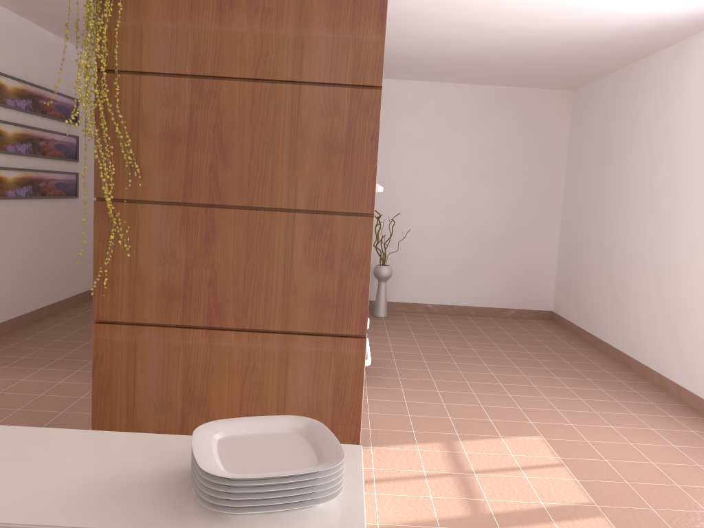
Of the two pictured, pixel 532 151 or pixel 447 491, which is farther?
pixel 532 151

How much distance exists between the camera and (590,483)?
2.82 metres

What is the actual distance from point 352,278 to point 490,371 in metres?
2.90

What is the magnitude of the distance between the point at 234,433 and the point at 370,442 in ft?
7.33

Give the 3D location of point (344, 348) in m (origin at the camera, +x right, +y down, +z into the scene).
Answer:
(-0.02, 0.28, 2.01)

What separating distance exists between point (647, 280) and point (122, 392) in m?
4.06

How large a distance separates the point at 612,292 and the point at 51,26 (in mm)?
5260

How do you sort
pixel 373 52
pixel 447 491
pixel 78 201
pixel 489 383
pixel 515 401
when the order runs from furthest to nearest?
pixel 78 201, pixel 489 383, pixel 515 401, pixel 447 491, pixel 373 52

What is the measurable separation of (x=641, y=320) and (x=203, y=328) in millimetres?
3889

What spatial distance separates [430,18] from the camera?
4.23m

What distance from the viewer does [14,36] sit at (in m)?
4.73

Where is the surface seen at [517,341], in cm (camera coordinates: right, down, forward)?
(153, 71, 564)

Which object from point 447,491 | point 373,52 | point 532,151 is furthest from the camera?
point 532,151

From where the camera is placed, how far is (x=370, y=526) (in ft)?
7.68

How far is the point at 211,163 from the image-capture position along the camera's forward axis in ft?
6.36

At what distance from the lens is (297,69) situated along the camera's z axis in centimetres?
191

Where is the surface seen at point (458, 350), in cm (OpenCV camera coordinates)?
(91, 73, 517)

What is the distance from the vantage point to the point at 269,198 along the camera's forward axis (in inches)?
76.8

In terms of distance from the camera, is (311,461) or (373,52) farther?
(373,52)

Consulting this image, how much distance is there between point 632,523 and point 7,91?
196 inches

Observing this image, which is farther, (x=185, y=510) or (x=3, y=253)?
(x=3, y=253)

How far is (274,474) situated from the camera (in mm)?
860

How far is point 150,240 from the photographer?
196cm
